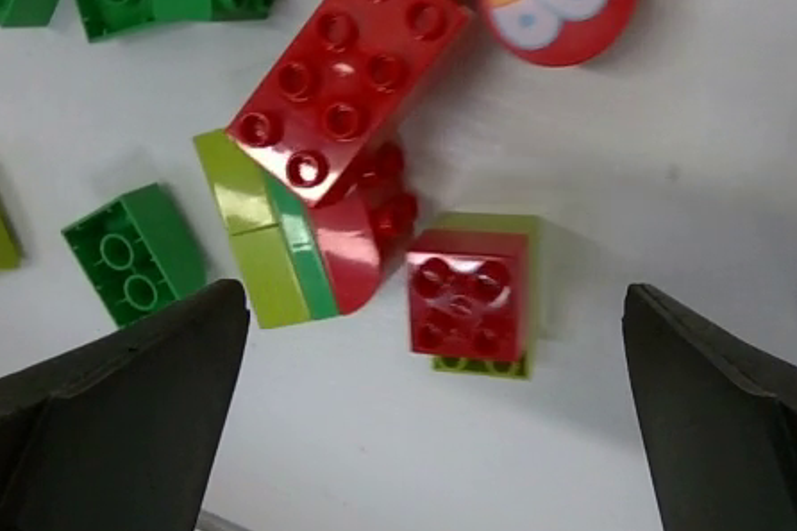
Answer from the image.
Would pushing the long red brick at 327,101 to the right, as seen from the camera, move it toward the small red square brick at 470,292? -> yes
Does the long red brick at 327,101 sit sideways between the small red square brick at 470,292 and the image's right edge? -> no
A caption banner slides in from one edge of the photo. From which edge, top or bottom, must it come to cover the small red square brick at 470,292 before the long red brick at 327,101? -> bottom
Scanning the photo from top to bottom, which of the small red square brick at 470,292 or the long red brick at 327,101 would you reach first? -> the long red brick
